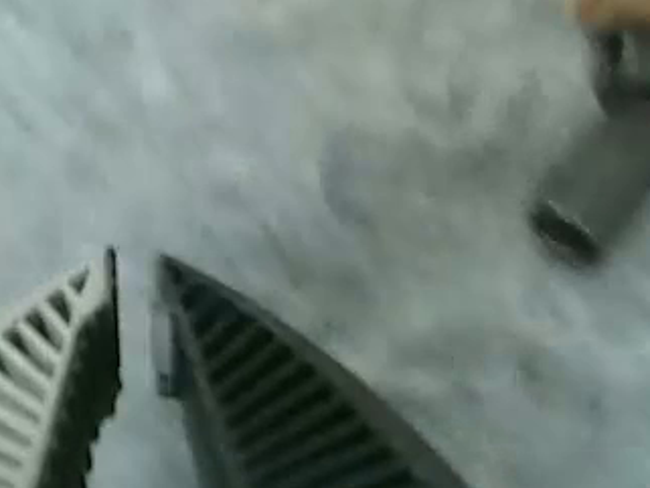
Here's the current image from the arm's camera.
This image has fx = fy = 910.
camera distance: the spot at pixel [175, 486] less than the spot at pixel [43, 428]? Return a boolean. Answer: False
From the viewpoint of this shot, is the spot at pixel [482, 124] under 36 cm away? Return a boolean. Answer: True
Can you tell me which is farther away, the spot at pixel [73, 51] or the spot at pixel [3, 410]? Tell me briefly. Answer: The spot at pixel [73, 51] is the farther one.
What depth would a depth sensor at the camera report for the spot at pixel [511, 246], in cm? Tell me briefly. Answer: I'd estimate 17.6 cm.
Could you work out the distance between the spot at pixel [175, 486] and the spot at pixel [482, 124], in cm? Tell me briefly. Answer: Roughly 8.9 cm.
